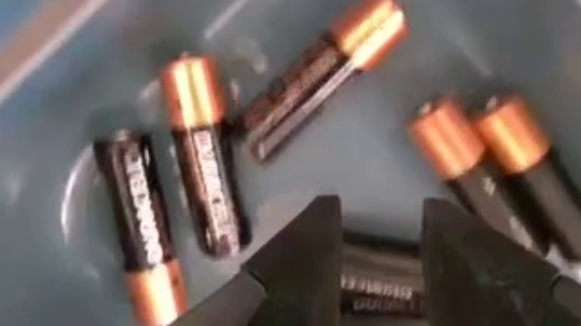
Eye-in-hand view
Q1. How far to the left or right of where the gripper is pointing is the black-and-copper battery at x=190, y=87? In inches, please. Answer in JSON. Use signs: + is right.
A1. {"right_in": -1.6}

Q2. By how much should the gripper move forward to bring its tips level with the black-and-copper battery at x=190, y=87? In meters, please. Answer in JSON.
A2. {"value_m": 0.032}

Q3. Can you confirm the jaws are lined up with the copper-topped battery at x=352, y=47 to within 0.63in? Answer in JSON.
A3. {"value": false}

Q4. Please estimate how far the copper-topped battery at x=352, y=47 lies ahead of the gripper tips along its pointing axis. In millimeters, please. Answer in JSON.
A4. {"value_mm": 37}

